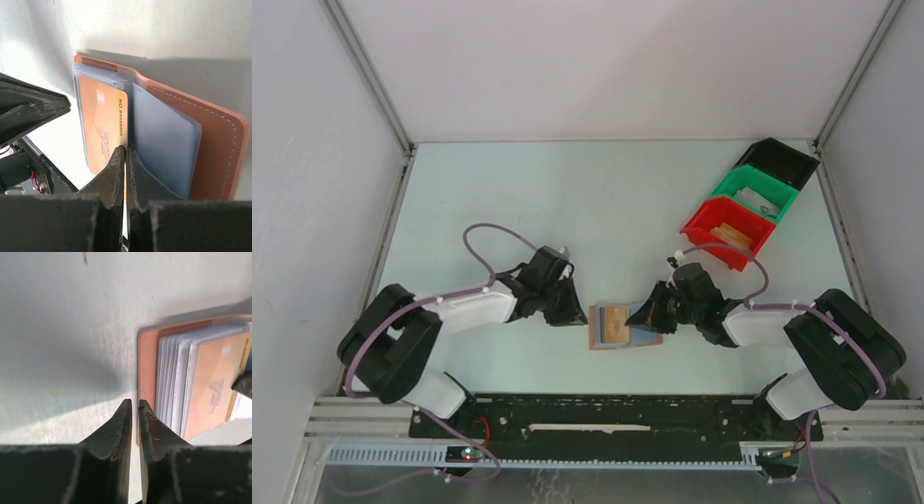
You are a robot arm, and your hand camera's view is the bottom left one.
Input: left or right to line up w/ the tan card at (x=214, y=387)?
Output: right
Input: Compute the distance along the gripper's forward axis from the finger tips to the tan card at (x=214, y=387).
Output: 0.9 inches
